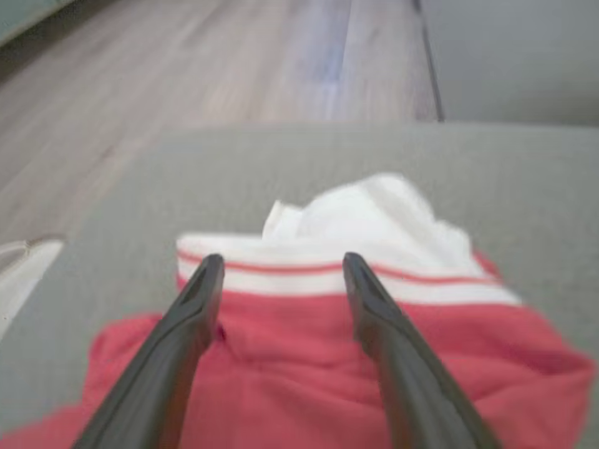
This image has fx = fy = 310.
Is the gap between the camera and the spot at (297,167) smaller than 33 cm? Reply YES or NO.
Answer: YES
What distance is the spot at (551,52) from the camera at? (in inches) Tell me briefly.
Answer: From the lens, the spot at (551,52) is about 15.5 in away.
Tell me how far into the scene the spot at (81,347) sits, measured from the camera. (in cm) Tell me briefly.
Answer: The z-distance from the camera to the spot at (81,347) is 15.6 cm.
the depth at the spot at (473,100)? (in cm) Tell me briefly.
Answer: The spot at (473,100) lies at roughly 52.9 cm from the camera.
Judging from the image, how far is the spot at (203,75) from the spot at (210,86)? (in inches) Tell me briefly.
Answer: The Euclidean distance from the spot at (203,75) to the spot at (210,86) measures 3.7 in.
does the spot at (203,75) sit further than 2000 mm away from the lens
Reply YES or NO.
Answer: NO
